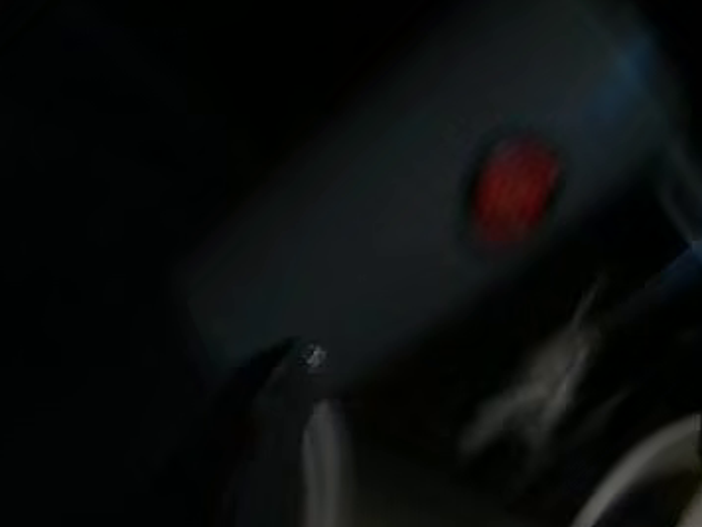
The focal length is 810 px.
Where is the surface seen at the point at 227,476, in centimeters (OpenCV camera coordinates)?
(-1.2, 2.1, 8.0)

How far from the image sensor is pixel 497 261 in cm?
36.9

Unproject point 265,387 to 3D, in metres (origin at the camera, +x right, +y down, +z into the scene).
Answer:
(-0.010, 0.014, 0.095)

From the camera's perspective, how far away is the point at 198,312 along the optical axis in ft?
1.26

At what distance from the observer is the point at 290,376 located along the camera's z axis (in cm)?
10.2

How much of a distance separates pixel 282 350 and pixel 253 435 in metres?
0.02

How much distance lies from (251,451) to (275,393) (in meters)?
0.01

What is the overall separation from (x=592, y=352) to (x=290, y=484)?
52.0 cm

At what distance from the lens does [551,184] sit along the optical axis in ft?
1.16

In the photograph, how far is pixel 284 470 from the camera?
0.320 feet

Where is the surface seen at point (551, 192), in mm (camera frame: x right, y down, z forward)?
(91, -32, 354)

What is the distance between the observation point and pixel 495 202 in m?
0.35

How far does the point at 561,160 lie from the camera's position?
1.152 feet

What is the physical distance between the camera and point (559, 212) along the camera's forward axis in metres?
0.36

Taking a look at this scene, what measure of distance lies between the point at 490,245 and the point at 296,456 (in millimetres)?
267

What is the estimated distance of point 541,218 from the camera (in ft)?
1.17
